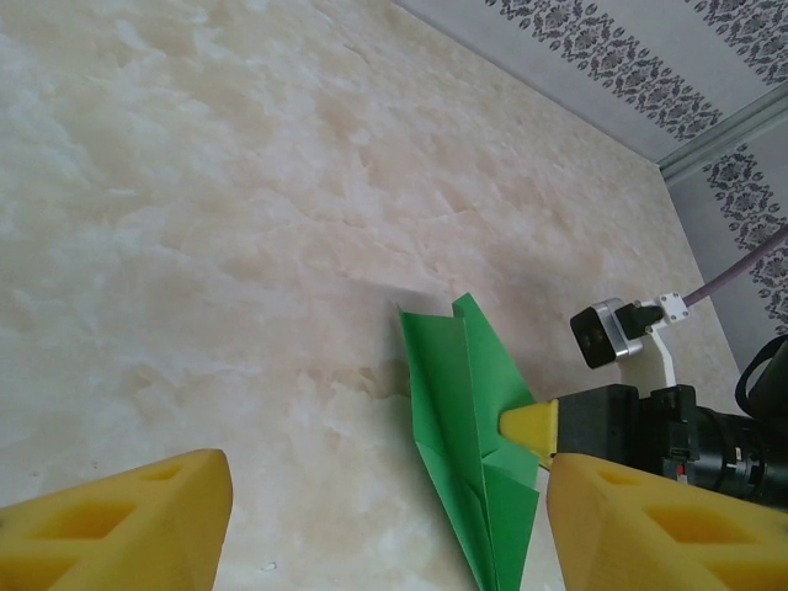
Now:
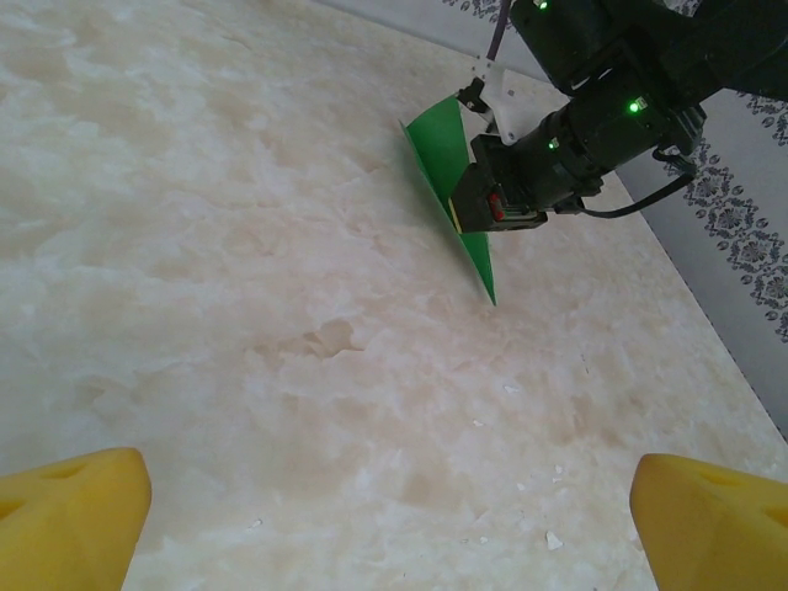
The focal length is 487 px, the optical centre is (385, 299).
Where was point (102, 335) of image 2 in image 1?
[162, 323]
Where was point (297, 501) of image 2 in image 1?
[316, 551]
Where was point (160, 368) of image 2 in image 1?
[211, 372]
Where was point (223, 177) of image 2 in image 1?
[315, 186]
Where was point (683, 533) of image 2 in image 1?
on the gripper
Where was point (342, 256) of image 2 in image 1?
[415, 294]
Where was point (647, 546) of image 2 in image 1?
on the gripper
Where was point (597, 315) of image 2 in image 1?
hidden
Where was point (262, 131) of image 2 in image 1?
[363, 147]
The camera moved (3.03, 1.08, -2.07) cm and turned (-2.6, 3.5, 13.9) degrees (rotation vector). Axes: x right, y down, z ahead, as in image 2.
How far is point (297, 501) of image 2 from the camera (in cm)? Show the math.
Same point in image 1: (316, 551)
Lens distortion: small
Corrected for the turn = (316, 551) rotated by (2.6, -3.5, -13.9) degrees = (347, 538)
Shift in x = 347 - 297 = 50 px
Pixels from centre = 347 - 385 = -38 px
Depth = (focal length * move right - pixels from centre * move ahead) / shift = (487 * 3.03 - (-38) * (-2.07)) / 50 = (1475.61 - 78.66) / 50 = 1396.95 / 50 = 27.9 cm
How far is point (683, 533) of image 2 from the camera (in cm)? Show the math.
Same point in image 1: it moves with the camera, so can't triangulate
Estimated depth: about 8.0 cm
